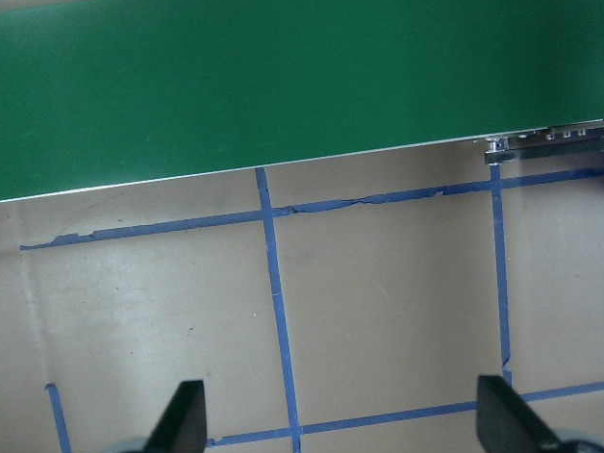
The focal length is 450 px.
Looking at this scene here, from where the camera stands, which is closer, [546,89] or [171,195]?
[546,89]

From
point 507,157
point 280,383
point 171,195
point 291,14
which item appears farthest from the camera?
point 280,383

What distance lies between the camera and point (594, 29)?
37.4cm

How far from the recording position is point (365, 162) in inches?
17.85

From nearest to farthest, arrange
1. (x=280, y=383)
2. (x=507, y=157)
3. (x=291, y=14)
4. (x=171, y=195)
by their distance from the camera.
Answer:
(x=291, y=14) < (x=507, y=157) < (x=171, y=195) < (x=280, y=383)

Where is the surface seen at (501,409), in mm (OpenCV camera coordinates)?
(56, 52, 126)

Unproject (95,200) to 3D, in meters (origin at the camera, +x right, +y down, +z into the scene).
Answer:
(-0.206, -0.026, 0.449)

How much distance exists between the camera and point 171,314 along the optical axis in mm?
468

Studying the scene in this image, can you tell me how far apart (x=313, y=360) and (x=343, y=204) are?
0.171 m

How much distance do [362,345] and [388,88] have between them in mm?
266

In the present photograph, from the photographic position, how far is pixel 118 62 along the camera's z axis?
36.3cm

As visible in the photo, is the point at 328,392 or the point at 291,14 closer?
the point at 291,14

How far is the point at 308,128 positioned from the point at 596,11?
26.4cm

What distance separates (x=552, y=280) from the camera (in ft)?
1.569

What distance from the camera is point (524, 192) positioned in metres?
0.464

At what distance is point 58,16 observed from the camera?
0.357 meters

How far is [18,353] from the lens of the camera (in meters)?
0.467

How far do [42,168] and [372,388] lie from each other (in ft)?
1.265

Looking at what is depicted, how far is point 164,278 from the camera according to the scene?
46.2cm

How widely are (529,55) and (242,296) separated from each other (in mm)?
347

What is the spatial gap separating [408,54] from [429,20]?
1.28 inches

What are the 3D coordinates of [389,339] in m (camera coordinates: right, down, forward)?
(0.093, 0.121, 0.480)

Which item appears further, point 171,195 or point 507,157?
point 171,195
